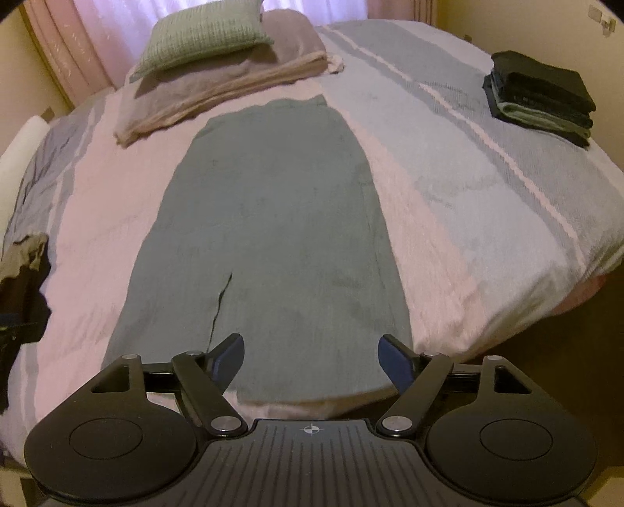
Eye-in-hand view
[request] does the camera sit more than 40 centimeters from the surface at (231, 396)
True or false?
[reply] False
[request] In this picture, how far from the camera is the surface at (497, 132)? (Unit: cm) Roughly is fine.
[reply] Roughly 51 centimeters
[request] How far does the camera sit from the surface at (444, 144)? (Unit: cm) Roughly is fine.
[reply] Roughly 50 centimeters
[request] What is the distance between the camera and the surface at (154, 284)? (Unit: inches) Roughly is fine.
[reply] Roughly 16 inches
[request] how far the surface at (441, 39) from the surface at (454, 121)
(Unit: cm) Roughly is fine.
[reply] Roughly 74 centimeters
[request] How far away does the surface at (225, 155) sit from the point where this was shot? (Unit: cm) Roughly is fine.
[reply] Roughly 55 centimeters
